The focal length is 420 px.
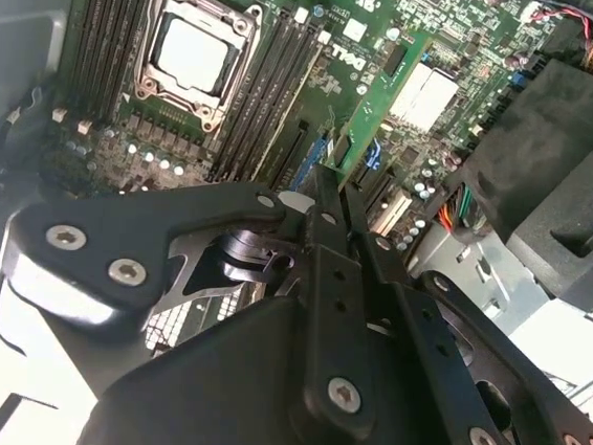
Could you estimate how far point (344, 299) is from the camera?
88 mm

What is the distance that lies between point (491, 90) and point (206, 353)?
0.31 m

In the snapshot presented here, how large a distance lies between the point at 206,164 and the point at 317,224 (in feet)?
0.82

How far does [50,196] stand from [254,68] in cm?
20.5

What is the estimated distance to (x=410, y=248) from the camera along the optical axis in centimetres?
37.3

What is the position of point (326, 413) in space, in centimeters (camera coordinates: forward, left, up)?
(6.2, -0.4, -2.8)

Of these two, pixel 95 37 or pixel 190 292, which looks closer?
pixel 190 292

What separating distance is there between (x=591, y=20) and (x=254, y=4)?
21.4 centimetres

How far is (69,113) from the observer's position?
0.32 meters

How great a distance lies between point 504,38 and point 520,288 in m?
0.17

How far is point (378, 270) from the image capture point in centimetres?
11.6

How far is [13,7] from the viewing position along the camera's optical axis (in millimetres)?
241

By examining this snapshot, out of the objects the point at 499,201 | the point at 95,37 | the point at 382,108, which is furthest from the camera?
the point at 95,37

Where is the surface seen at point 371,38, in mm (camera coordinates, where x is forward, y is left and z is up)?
(290, -53, 131)

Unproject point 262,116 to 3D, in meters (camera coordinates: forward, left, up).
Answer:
(0.323, 0.026, 0.083)

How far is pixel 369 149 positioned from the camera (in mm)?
327

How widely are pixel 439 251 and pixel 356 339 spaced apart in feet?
0.93

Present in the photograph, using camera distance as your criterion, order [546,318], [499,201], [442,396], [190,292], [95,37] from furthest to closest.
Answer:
[95,37], [499,201], [546,318], [190,292], [442,396]

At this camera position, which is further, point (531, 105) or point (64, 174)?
point (64, 174)

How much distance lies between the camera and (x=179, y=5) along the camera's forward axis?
0.921ft

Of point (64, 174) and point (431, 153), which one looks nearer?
point (431, 153)

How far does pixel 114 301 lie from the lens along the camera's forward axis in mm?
69

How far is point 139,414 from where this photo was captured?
0.06m
